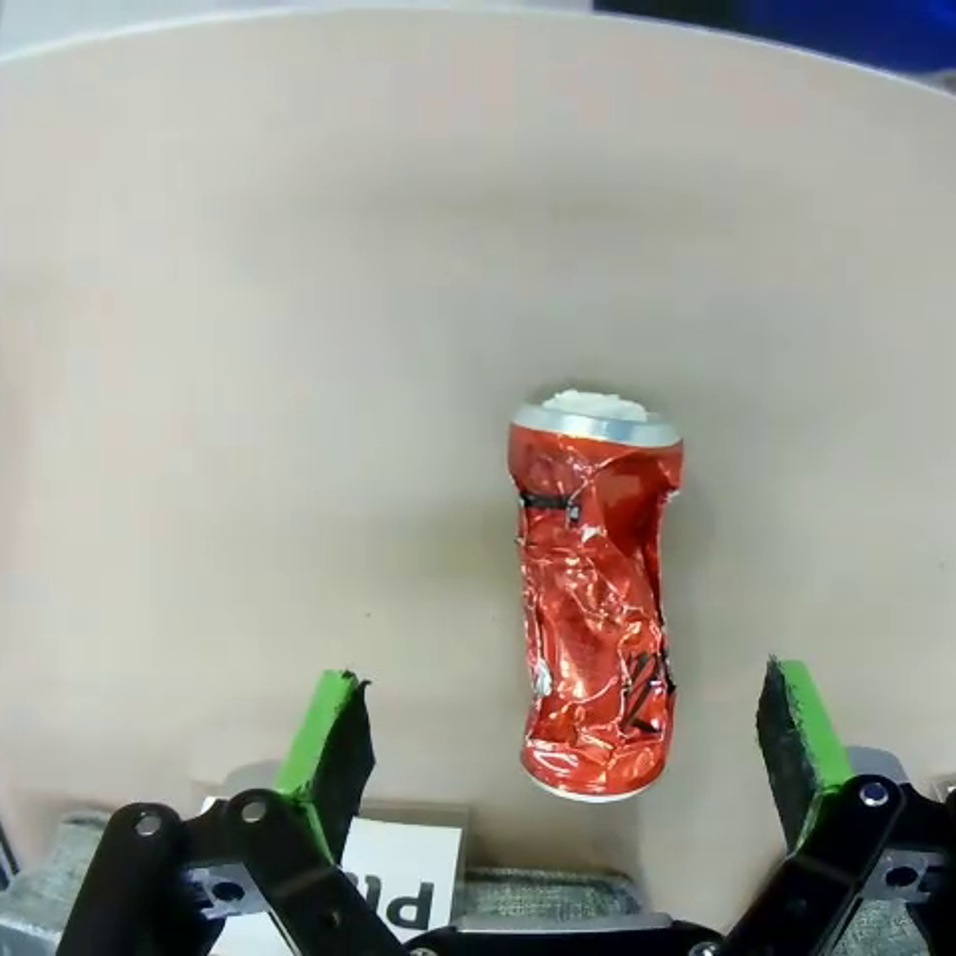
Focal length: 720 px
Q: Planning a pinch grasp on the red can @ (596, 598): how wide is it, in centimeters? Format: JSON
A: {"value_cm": 4.3}
